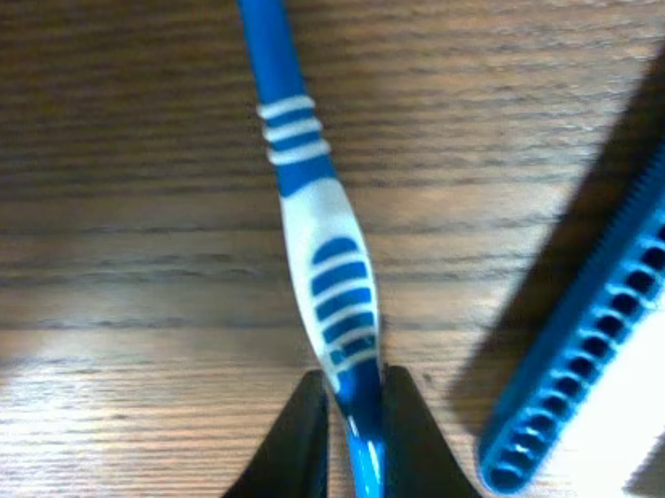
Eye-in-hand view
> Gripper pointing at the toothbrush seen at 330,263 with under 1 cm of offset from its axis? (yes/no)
No
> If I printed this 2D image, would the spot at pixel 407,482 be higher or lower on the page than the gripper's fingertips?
Lower
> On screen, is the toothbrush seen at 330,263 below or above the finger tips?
Above
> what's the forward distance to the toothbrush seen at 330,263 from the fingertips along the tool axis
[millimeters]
6 mm
